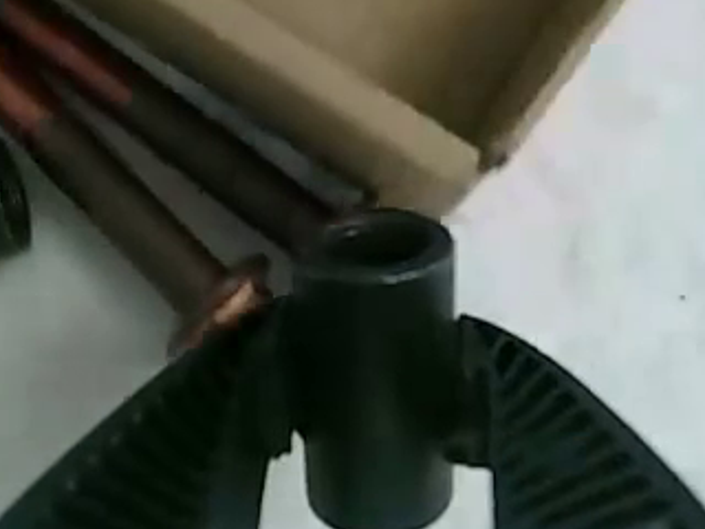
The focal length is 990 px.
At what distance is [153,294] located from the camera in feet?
0.53

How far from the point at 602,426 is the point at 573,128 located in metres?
0.08

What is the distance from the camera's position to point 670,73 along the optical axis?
17.3cm

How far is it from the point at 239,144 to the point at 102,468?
0.07 metres

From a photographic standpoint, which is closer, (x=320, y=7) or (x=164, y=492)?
(x=164, y=492)

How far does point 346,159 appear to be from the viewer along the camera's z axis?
0.473 feet

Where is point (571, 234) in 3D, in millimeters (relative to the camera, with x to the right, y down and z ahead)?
(37, -5, 167)

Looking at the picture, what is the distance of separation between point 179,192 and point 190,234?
0.59 inches

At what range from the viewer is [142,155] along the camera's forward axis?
0.538ft

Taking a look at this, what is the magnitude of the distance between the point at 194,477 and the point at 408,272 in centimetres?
3.1

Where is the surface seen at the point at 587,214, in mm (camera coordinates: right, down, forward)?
(40, -8, 167)

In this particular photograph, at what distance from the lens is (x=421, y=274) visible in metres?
0.11

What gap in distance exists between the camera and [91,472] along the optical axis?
0.323 ft

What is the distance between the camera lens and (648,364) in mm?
165

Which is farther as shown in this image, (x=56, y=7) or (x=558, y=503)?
(x=56, y=7)

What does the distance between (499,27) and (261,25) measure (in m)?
0.06

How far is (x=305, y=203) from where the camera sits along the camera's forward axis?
0.15 metres

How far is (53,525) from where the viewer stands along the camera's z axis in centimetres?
9.2

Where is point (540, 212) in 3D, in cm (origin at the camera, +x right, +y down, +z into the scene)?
(3.2, -0.9, 16.7)

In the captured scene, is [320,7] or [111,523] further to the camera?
[320,7]

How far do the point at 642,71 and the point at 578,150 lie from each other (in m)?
0.02
